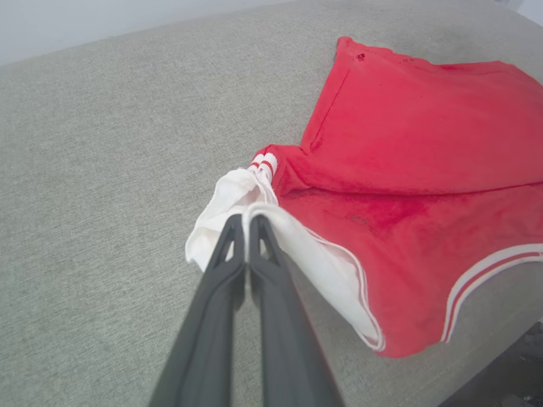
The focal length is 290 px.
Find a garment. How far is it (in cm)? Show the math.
Pixel: (427, 182)
Edge pixels: (317, 101), (527, 261)
Size in the image = √((527 - 317)² + (261 - 101)²) = 264 px
True size ≈ 23.0 cm
Depth = focal length · true size / size in the image = 290 · 23.0 / 264 = 25.3 cm
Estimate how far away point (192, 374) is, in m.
0.055
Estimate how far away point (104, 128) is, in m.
0.267
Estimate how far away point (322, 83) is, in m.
0.313
